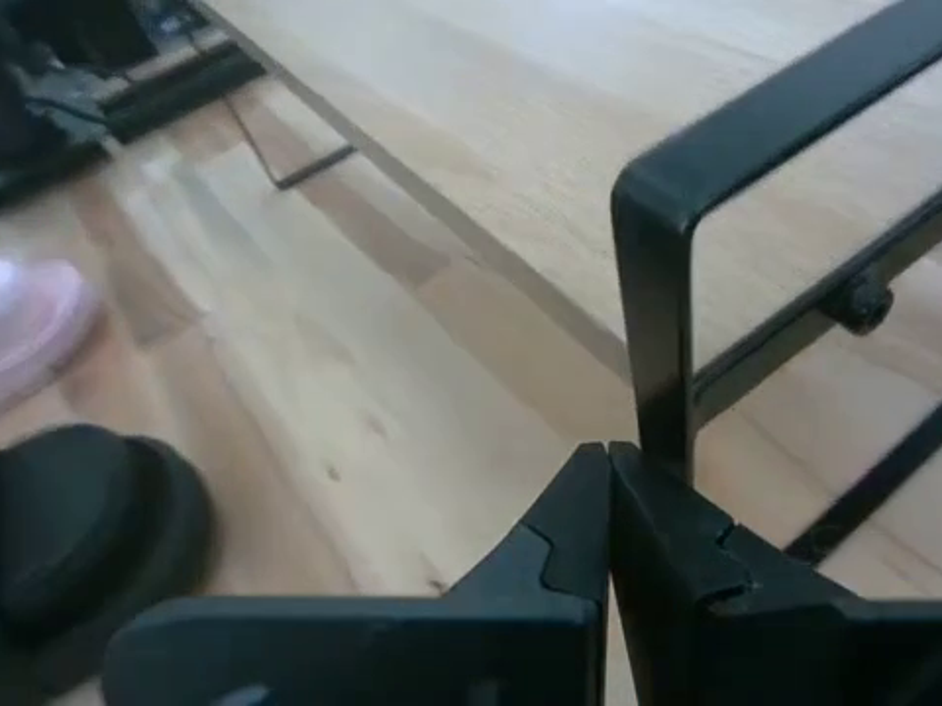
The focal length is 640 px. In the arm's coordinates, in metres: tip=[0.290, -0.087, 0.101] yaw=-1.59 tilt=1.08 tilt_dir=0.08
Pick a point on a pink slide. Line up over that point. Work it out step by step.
Pink slide: pixel (4, 312)
Spot straight below the gripper: (645, 666)
Gap right in the picture ~ -0.318 m
Gap up in the picture ~ 0.176 m
Picture right, in the arm's axes = (cos(yaw), sin(yaw)) = (cos(-1.59), sin(-1.59)) = (-0.019, -1.000)
Picture up, in the arm's axes = (-sin(yaw), cos(yaw)) = (1.000, -0.019)
Move = gap right * picture right + gap up * picture up = -0.318 * (-0.019, -1.000) + 0.176 * (1.000, -0.019) = (0.182, 0.315) m
New position = tip + move = (0.290, -0.087) + (0.182, 0.315) = (0.472, 0.228) m
Length of the move = sqrt(0.182**2 + 0.315**2) = 0.364 m
Lined up before the move (within 0.02 m)? 0.364 >= 0.02, so no
